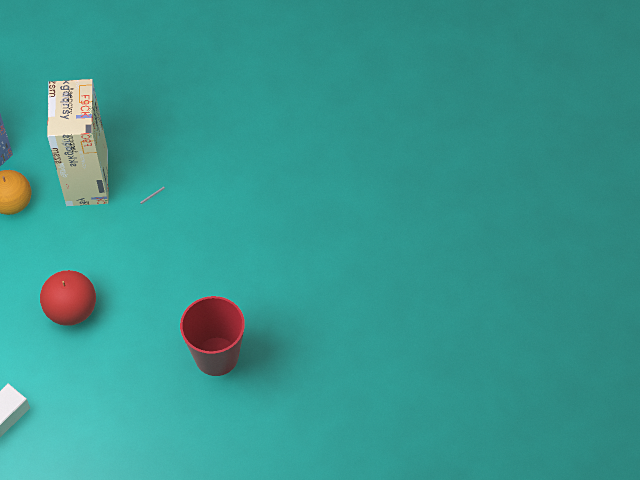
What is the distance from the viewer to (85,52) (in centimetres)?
228.7

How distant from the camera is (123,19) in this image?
2.317 meters

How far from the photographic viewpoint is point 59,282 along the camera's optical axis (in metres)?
2.016

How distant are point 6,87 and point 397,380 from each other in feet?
2.368

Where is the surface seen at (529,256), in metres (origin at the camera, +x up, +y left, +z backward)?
(-0.022, -0.282, -2.109)

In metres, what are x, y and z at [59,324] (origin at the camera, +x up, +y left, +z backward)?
(-0.110, 0.338, -2.035)

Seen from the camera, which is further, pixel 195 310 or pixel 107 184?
pixel 107 184

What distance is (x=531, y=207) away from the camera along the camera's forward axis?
84.59 inches

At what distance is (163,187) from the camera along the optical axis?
7.097ft

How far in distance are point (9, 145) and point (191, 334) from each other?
40.5 centimetres

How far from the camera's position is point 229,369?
201.4 centimetres

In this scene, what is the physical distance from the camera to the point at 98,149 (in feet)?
6.790

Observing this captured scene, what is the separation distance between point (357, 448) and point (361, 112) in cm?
51.5

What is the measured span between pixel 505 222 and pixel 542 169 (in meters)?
0.103

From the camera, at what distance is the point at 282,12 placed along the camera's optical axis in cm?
232.3

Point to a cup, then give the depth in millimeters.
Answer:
(213, 334), 2038 millimeters

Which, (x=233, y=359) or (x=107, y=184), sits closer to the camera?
(x=233, y=359)
